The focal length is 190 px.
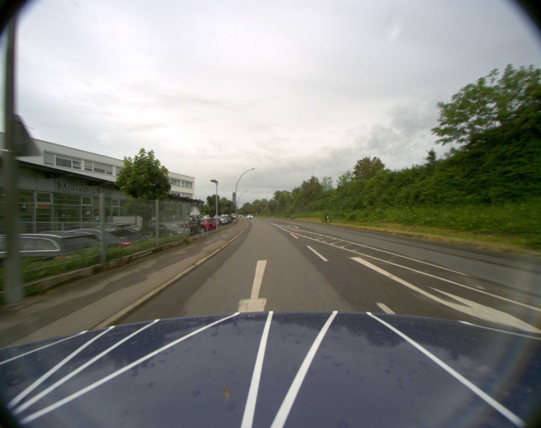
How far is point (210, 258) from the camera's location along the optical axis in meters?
7.27

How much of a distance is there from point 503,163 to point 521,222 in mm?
4113

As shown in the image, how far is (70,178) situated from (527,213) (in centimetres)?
2936

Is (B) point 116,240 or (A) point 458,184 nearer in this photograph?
(B) point 116,240

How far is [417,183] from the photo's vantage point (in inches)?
627

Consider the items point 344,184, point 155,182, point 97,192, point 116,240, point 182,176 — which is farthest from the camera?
point 182,176

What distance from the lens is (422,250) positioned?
810 centimetres

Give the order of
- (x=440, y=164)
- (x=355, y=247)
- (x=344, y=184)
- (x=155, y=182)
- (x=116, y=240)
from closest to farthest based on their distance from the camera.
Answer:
(x=116, y=240)
(x=355, y=247)
(x=155, y=182)
(x=440, y=164)
(x=344, y=184)

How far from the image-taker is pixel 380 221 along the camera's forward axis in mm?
17293

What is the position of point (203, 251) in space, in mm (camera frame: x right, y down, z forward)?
(-3066, 1605, 8536)

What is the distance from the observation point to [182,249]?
9139mm

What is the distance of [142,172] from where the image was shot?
9603 millimetres

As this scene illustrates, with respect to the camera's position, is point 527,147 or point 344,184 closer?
point 527,147

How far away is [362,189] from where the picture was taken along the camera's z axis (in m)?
24.3

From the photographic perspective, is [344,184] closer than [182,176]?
Yes

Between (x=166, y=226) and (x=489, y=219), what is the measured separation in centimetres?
1494

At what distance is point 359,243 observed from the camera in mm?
10528

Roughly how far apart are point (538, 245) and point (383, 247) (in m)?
4.52

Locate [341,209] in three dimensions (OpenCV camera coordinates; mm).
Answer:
(9941, -1007, 26959)

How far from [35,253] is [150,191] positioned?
309 inches

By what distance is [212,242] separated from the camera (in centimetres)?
1139

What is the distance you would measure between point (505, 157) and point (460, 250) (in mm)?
6021

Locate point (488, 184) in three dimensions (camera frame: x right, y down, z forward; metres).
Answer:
(11.78, -1.74, 10.32)
